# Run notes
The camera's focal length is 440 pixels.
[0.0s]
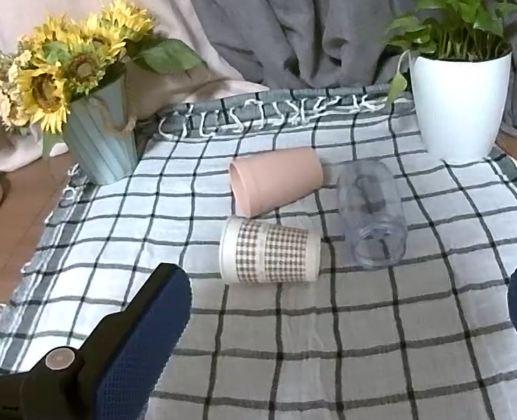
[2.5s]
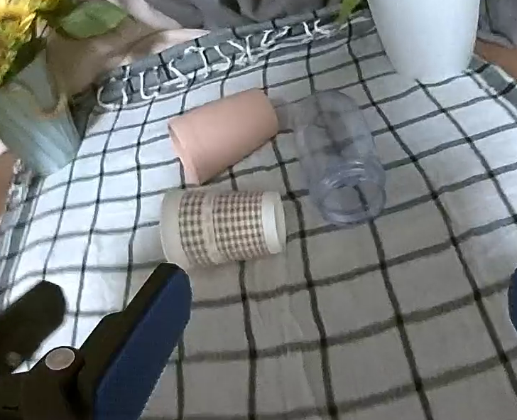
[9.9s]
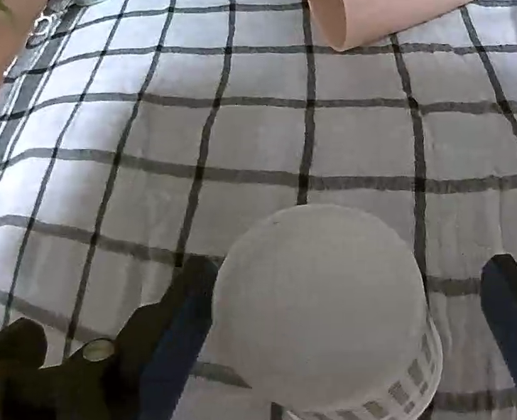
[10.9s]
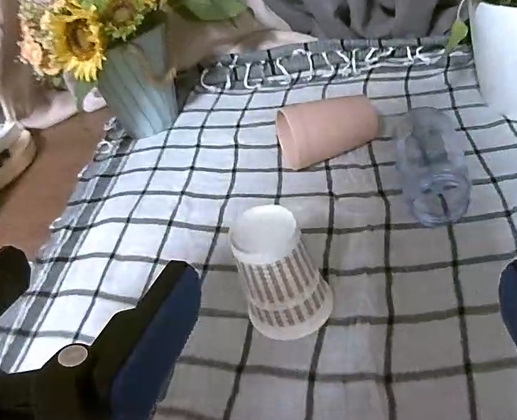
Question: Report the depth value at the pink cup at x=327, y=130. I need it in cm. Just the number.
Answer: 47.5

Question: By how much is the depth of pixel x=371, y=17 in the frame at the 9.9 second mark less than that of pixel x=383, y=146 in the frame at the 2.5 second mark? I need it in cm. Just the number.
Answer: 19.2

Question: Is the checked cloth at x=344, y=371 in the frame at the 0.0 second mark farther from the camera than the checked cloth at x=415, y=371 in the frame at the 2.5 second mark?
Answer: Yep.

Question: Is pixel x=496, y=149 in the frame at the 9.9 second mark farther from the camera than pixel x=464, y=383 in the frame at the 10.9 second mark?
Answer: Nope.

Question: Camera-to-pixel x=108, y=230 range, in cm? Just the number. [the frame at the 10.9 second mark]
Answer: 51.1

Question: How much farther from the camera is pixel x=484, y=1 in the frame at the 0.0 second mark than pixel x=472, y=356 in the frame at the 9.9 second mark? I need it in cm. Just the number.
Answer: 32.9

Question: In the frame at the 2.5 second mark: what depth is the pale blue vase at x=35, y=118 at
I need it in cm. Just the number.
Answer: 54.1

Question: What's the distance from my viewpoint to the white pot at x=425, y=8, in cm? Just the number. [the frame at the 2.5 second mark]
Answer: 39.4

